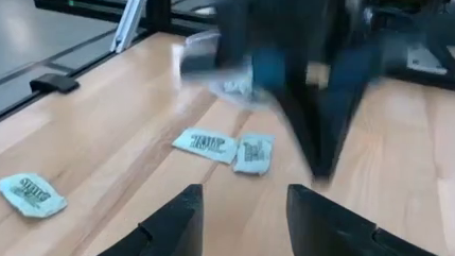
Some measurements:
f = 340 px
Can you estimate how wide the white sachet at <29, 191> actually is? 3.1 centimeters
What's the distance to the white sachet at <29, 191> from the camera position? 27.0 centimeters
